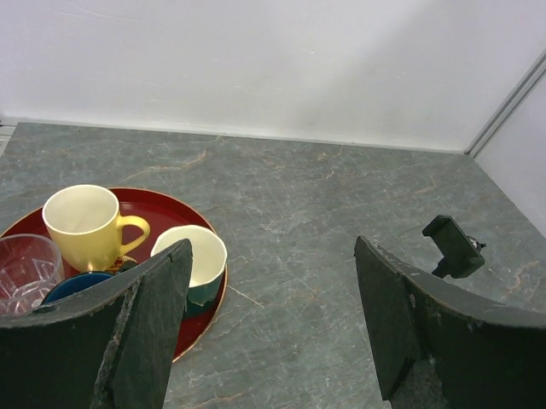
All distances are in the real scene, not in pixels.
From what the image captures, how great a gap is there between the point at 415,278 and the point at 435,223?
1.168ft

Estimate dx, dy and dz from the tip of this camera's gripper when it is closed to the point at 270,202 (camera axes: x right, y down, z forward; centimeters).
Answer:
(-1.3, -2.5, 48.2)

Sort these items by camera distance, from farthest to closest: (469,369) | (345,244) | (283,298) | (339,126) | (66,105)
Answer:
(339,126) > (66,105) > (345,244) > (283,298) > (469,369)

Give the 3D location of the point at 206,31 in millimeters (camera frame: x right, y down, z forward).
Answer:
(-133, -323, 613)

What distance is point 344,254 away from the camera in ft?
1.924

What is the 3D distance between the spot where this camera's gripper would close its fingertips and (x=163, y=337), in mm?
59

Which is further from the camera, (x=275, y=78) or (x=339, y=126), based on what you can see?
(x=339, y=126)

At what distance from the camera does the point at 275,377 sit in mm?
419

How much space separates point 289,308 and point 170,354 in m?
0.388

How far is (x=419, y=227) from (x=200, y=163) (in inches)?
18.23

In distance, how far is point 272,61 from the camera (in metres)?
0.682

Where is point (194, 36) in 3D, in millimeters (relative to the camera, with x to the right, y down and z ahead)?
(-155, -314, 615)

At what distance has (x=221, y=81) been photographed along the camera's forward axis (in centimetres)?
68.8

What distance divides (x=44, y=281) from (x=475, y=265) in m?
0.500

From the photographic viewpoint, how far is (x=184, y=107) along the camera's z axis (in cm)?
70.9

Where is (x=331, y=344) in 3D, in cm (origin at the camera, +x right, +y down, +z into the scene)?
(7.5, 19.4, 46.6)

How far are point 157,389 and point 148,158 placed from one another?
58.9 cm

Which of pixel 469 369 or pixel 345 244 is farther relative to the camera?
pixel 345 244

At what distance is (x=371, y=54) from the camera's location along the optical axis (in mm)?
717

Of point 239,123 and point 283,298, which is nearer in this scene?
point 283,298

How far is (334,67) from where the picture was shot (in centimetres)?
72.1

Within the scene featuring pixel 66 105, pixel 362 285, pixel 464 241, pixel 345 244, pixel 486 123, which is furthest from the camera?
pixel 486 123

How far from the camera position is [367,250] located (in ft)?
0.428

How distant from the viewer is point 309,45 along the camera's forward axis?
2.216ft

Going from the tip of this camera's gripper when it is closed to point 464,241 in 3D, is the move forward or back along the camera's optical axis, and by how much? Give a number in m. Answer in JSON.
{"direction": "forward", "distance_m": 0.241}

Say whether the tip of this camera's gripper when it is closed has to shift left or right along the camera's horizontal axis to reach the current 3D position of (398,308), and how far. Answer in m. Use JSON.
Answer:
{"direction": "right", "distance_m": 0.037}

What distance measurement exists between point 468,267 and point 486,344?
38.0 centimetres
